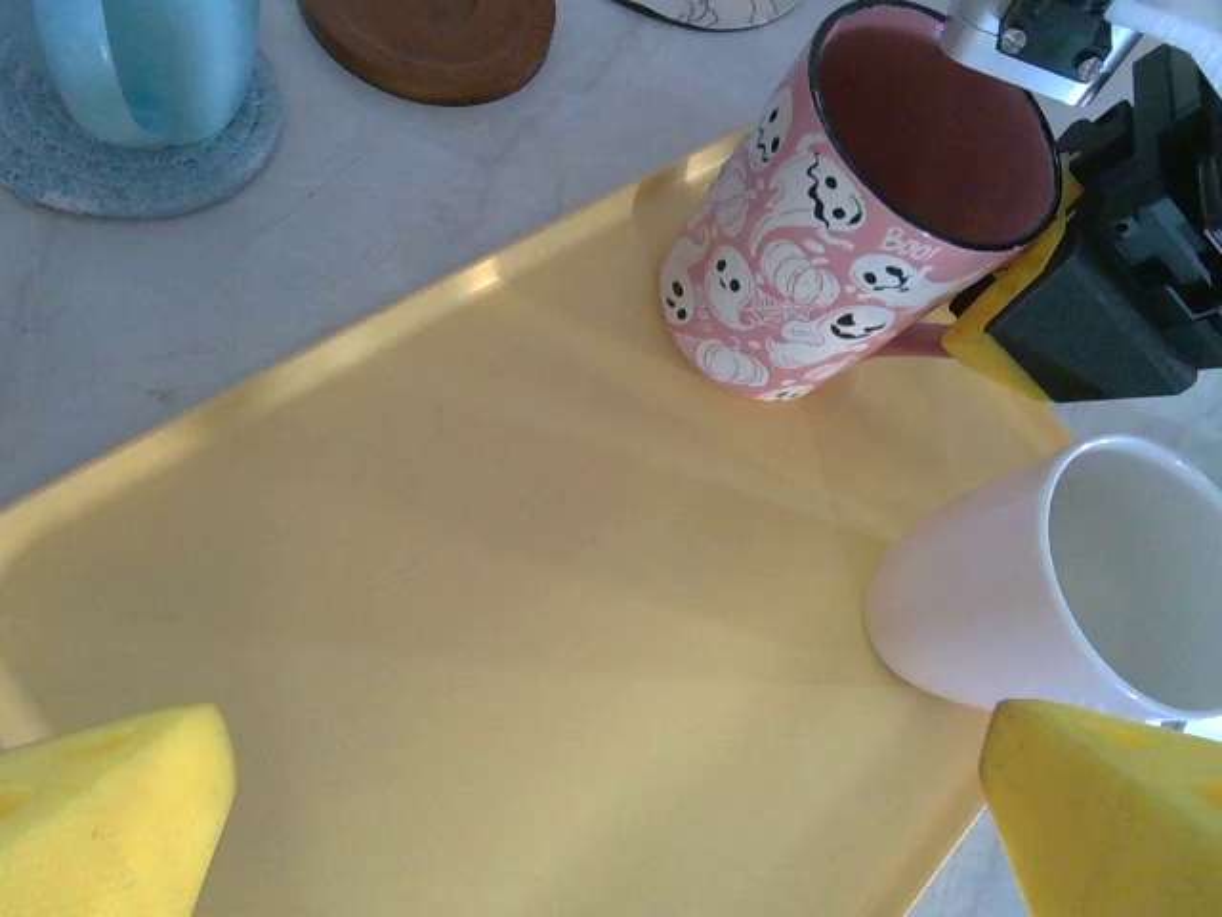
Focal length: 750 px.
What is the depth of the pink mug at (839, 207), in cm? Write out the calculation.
Physical size ~ 7.6 cm
Opposite edges: (756, 124), (936, 304)
Size in the image = sqrt((936 - 756)**2 + (304 - 124)**2) = 255 px
Depth = focal length * physical size / size in the image = 750 * 7.6 / 255 = 22.4 cm
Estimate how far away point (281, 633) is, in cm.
22.9
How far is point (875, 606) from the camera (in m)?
0.281
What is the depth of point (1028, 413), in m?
0.343
